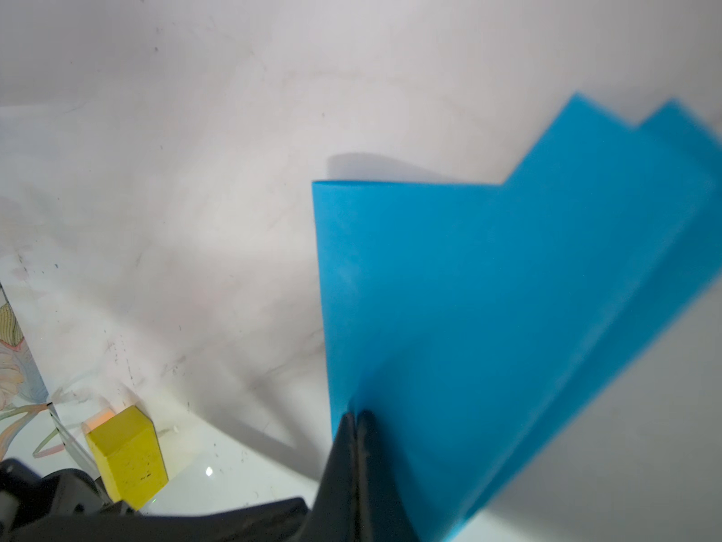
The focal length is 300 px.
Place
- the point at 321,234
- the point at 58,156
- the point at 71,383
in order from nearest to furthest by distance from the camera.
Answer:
the point at 321,234, the point at 58,156, the point at 71,383

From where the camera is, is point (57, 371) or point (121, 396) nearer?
point (121, 396)

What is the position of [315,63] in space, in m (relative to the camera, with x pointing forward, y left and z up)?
(0.066, 0.010, 0.044)

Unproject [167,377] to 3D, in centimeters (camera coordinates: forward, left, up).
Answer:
(17.7, 11.3, -5.8)

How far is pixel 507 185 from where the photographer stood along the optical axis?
55 millimetres

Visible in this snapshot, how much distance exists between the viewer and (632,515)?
0.065 metres

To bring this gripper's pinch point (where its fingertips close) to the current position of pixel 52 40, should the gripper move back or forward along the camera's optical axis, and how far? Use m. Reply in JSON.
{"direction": "forward", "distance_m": 0.032}

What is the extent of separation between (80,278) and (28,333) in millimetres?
315

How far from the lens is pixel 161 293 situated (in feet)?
0.477

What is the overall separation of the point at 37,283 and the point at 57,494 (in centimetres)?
26.8

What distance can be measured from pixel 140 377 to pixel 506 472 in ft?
0.735

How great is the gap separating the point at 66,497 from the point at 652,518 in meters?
0.181

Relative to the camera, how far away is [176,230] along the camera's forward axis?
120mm

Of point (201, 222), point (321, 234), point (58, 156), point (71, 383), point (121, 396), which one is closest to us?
point (321, 234)

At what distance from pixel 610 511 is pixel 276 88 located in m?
0.117

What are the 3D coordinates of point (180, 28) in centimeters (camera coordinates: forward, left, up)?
(8.4, 5.3, 6.7)

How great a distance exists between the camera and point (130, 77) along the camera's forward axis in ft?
0.345

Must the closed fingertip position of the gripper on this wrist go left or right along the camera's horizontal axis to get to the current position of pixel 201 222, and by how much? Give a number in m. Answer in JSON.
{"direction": "left", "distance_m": 0.055}

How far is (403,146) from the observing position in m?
0.062

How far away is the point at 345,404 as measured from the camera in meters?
0.099

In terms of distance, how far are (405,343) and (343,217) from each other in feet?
0.113

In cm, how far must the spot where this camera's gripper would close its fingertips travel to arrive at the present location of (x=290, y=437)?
4.2

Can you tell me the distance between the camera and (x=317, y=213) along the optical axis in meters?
0.079

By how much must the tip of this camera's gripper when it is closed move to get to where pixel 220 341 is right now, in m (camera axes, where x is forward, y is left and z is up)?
(0.034, 0.057, 0.018)

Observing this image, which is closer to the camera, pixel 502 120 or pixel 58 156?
pixel 502 120

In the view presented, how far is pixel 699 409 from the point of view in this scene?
0.053 metres

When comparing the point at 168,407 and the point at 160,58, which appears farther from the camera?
the point at 168,407
